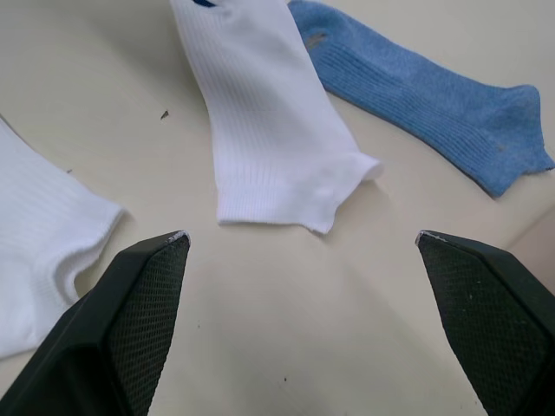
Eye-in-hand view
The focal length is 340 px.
Which of the point at [446, 62] and the point at [360, 113] is the camera farther from?
Answer:
The point at [446, 62].
Roughly how far is the point at [460, 333] from the point at [158, 250] in the actual scene (mm)?
Answer:
They're about 74 millimeters apart.
Is the point at [283, 398] nearer than 70 millimeters to the camera or not? Reply YES or NO.
Answer:
NO
Please tell me the depth of the point at [158, 250] as seen from the camera. (in mm)
Answer:
Approximately 79 millimeters.
Assess if the point at [245, 196] is at a larger distance from the camera than the point at [460, 333]. Reply YES or NO.
Answer:
YES
Find the depth of the point at [161, 105]. (in mm)
Answer:
Roughly 185 millimeters.
Estimate, in the real 3D scene, the distance from the point at [161, 105] to the point at [360, 113]. (in mm)
Answer:
That's roughly 117 millimeters.
